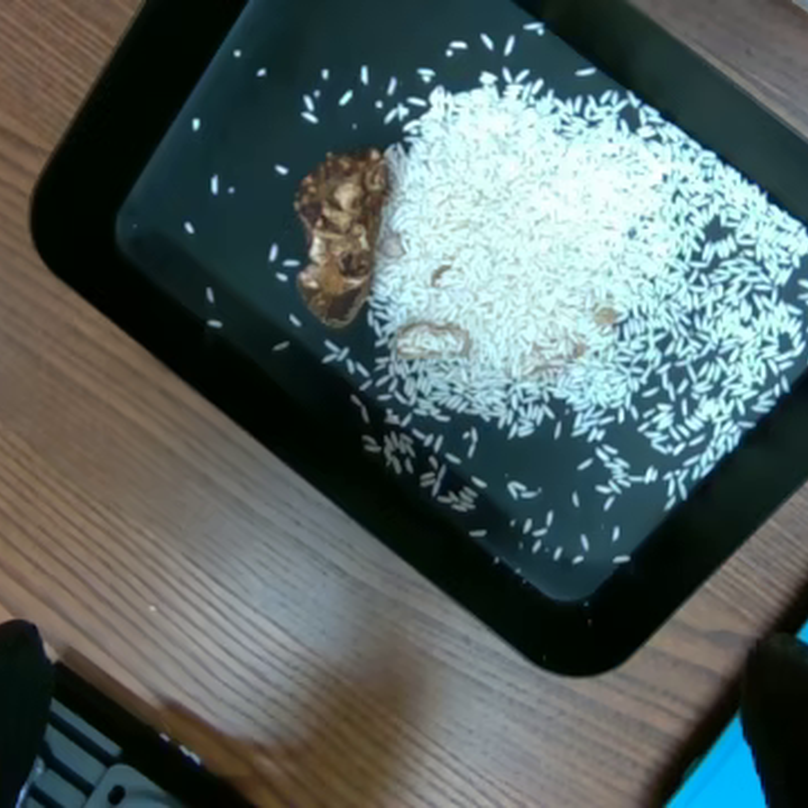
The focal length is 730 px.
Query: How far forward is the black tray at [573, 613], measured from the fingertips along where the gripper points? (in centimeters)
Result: roughly 15.2 cm
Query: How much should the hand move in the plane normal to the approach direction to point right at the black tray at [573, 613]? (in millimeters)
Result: right: 69 mm, down: 129 mm
